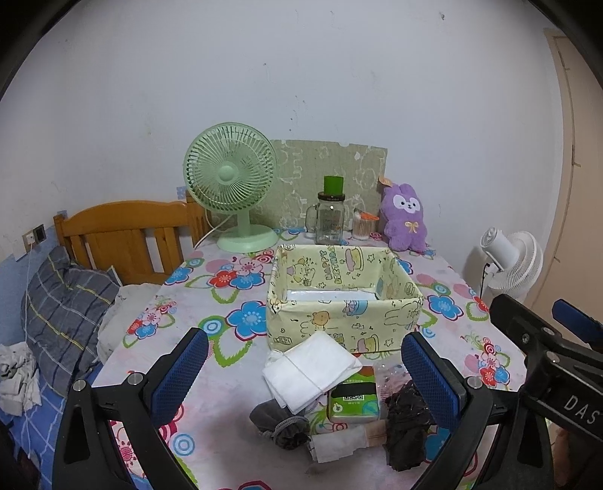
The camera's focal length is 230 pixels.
camera distance the green desk fan at (231, 189) minus the yellow cartoon-print fabric box at (340, 319): 19.9cm.
the spot at pixel (458, 211) depth beyond the purple plush rabbit at (404, 217): 10.9cm.
3D dist the spot at pixel (326, 167) to the purple plush rabbit at (404, 217): 27.7cm.
camera depth of the rolled white rag at (338, 443): 17.4cm.
estimated depth of the green tissue pack at (353, 401): 21.4cm.
depth to the crumpled black plastic bag at (408, 426): 16.8cm.
farther from lens, the grey sock at (280, 422) or the toothpick holder at (363, 224): The toothpick holder.
